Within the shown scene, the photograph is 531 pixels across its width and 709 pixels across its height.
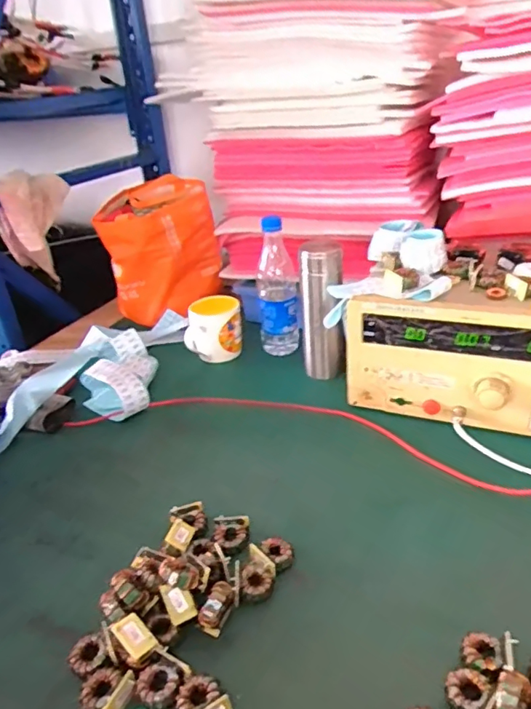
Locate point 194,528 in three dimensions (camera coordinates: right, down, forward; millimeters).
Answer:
(-73, 179, 533)

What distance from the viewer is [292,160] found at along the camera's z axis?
92.5cm

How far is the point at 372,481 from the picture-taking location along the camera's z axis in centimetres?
56.8

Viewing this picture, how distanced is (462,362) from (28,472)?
56.4cm

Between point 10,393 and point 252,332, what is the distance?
0.397 meters

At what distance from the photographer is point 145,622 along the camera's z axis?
455 millimetres

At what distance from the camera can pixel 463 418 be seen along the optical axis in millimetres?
641

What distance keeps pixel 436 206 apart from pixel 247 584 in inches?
28.86

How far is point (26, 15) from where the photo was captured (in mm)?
1029

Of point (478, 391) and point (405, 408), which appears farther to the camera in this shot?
point (405, 408)

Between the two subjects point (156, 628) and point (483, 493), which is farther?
point (483, 493)

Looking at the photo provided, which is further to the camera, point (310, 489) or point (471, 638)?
point (310, 489)

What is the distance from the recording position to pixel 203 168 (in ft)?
4.049

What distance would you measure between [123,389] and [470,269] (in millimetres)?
494

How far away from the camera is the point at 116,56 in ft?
3.825

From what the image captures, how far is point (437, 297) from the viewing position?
616 millimetres

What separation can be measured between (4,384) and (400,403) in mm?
586

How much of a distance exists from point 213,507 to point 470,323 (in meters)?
0.379

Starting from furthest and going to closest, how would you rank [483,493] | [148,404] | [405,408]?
[148,404]
[405,408]
[483,493]

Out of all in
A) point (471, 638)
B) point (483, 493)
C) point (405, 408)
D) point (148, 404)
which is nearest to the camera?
point (471, 638)

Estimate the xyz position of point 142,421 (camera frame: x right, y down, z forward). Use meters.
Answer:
(-0.178, 0.098, 0.750)

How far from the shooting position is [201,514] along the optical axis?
22.07 inches

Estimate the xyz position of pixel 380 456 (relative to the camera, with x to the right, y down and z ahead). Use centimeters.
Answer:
(13.0, 11.6, 58.3)
